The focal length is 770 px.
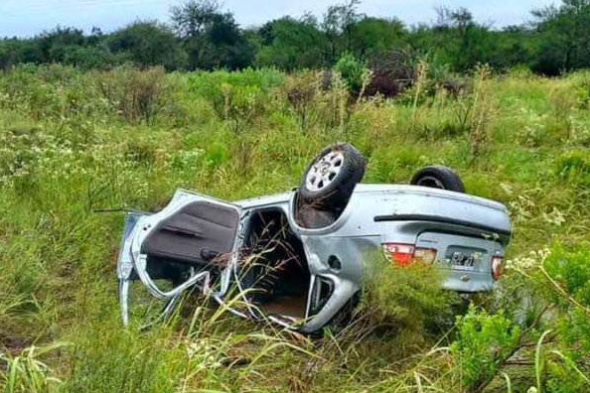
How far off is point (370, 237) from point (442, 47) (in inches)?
1547

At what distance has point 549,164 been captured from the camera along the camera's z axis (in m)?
8.97

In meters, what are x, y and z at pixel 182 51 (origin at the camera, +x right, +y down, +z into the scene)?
(-6.71, -8.66, 45.70)

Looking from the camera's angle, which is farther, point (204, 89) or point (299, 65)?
point (299, 65)

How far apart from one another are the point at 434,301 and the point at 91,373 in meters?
1.99

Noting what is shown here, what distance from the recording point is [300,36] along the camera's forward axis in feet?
149

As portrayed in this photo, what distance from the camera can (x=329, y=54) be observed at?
130 feet

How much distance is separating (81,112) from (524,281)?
8617 millimetres

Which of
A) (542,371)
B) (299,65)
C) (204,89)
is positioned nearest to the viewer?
(542,371)

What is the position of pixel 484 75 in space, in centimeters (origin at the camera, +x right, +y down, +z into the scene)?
(231, -148, 939)

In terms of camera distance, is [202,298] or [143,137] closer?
[202,298]

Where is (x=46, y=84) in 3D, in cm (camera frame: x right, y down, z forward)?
(-519, -233, 1604)

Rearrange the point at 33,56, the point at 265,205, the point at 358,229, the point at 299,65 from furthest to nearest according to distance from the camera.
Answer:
the point at 33,56, the point at 299,65, the point at 265,205, the point at 358,229

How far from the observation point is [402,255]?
4316 mm

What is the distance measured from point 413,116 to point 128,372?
9.15 metres

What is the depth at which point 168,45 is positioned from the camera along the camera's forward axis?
145 feet

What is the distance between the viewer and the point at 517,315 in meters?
4.63

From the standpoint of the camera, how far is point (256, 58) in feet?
156

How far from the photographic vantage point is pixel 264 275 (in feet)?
17.0

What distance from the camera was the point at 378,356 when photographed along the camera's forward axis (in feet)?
14.4

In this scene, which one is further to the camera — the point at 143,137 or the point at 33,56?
the point at 33,56

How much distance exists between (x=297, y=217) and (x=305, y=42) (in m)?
41.1

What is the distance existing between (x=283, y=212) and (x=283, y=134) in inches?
198
